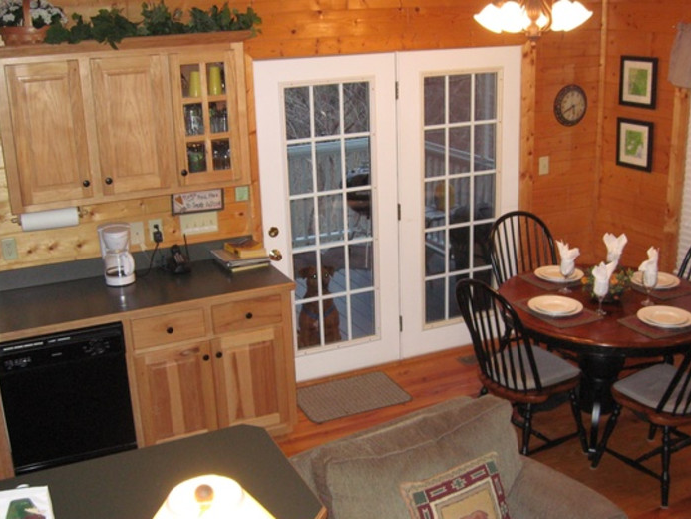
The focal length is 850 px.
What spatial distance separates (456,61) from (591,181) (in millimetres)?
1324

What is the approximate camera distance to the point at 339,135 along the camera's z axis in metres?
4.81

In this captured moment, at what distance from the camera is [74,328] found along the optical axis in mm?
3767

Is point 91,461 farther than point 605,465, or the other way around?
point 605,465

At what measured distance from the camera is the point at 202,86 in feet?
13.4

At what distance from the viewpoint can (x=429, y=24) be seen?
4861 millimetres

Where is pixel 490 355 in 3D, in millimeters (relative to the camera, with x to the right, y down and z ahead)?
(705, 469, 4138)

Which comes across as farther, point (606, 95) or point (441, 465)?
point (606, 95)

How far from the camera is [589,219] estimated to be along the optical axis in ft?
18.6

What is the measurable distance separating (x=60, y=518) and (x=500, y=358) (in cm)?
253

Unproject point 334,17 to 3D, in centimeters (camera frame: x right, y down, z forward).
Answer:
(-6, -132, 463)

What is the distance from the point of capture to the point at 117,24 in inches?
149

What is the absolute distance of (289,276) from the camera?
16.3 feet

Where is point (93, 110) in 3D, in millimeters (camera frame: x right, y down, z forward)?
(-1156, -683, 3897)

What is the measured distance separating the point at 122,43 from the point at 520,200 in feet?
8.80

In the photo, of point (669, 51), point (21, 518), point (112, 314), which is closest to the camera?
point (21, 518)

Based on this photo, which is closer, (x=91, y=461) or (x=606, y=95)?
(x=91, y=461)

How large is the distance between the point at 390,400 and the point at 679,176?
2.15 m

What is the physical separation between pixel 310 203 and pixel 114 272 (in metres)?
1.22

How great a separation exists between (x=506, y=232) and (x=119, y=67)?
7.84ft

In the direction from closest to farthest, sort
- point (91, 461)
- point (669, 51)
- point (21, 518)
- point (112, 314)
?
point (21, 518) < point (91, 461) < point (112, 314) < point (669, 51)

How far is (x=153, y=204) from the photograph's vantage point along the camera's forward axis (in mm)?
4418

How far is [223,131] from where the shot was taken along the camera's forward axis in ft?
13.7
